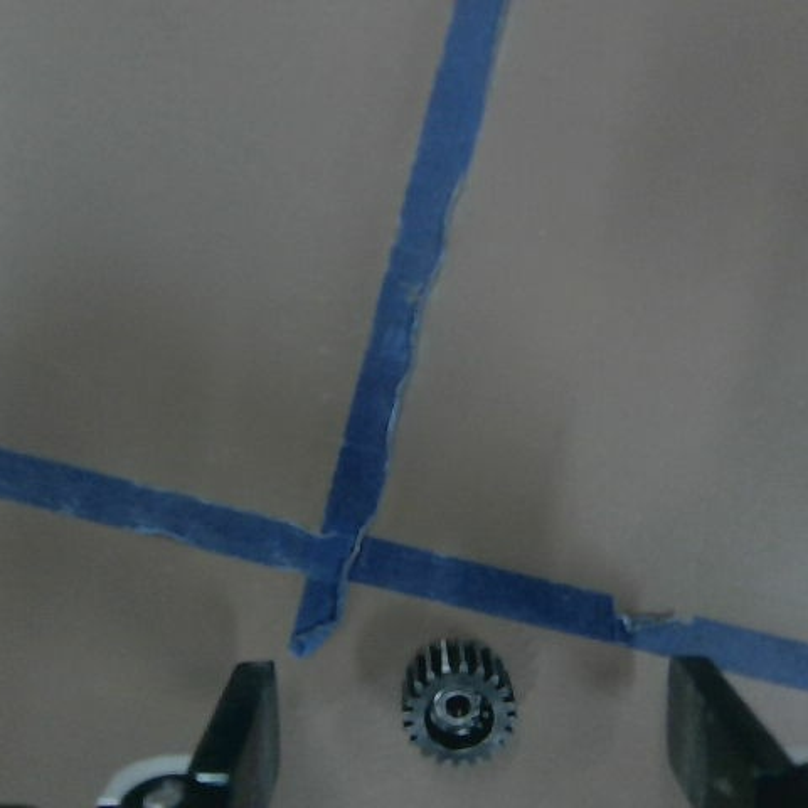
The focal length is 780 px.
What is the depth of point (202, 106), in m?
0.139
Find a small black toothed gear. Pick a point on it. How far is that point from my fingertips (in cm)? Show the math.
Where the fingertips would meet: pixel (469, 687), depth ≈ 16.0 cm
Small black toothed gear: pixel (458, 689), depth ≈ 15.2 cm
Forward = object depth - fingertip depth = 15.2 - 16.0 = -0.8 cm
Right of the fingertips ≈ -0.3 cm
Down from the fingertips ≈ -0.3 cm
Distance = √(forward² + right² + down²) = √((-0.8)² + (-0.3)² + (-0.3)²) = 0.9 cm
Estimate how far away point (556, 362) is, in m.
0.146
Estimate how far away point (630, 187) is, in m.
0.141
